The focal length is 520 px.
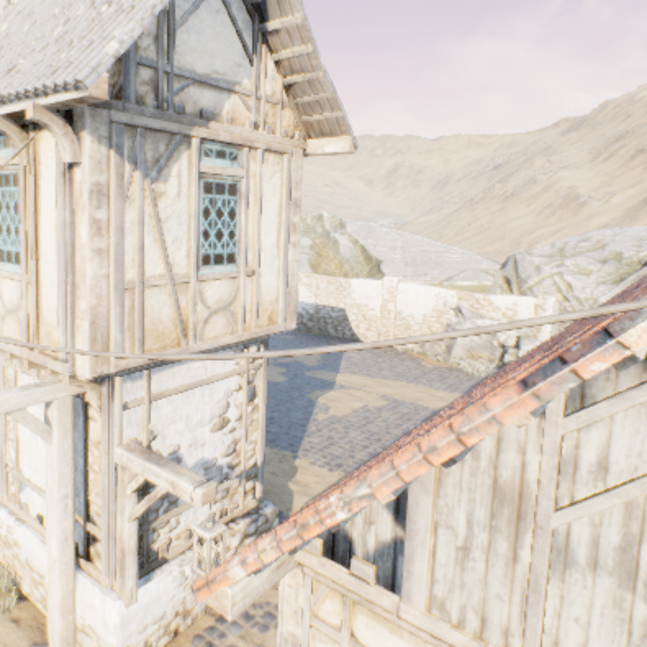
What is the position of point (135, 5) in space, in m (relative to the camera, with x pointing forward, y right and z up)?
(5.01, -1.98, 3.34)

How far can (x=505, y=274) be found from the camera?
24701mm

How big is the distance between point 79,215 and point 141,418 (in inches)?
109

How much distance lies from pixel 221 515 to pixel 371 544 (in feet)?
15.8

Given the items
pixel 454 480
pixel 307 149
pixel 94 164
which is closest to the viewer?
pixel 454 480

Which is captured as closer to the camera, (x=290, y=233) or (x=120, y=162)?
(x=120, y=162)

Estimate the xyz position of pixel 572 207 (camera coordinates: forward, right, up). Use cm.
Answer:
(7740, 3390, 1655)

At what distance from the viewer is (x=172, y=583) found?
7323 mm

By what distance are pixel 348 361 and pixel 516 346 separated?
6401 millimetres

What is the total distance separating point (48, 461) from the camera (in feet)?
21.2

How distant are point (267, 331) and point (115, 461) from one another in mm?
3019

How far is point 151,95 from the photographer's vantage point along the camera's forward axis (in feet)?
19.4

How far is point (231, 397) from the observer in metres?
8.20

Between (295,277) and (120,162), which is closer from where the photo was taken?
(120,162)

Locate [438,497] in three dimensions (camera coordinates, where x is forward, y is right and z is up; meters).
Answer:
(3.90, 0.76, -1.18)

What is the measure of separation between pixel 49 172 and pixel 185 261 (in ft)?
6.47

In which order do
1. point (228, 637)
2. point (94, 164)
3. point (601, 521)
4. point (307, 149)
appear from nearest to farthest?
point (601, 521), point (94, 164), point (228, 637), point (307, 149)

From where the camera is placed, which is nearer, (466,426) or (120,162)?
(466,426)

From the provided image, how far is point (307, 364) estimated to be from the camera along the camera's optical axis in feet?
70.3

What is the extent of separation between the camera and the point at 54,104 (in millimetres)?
4696

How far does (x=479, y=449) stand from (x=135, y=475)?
447cm

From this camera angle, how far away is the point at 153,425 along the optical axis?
690 cm

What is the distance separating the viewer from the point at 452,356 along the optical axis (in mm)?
23075
